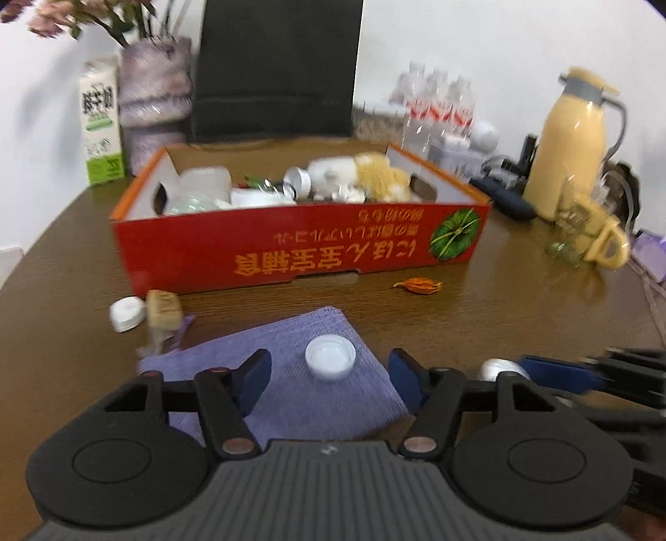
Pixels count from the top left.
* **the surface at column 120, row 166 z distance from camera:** 43.1cm.
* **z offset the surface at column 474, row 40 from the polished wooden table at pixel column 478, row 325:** 25.7cm.
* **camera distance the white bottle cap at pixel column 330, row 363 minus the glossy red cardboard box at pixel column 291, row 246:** -5.5cm.
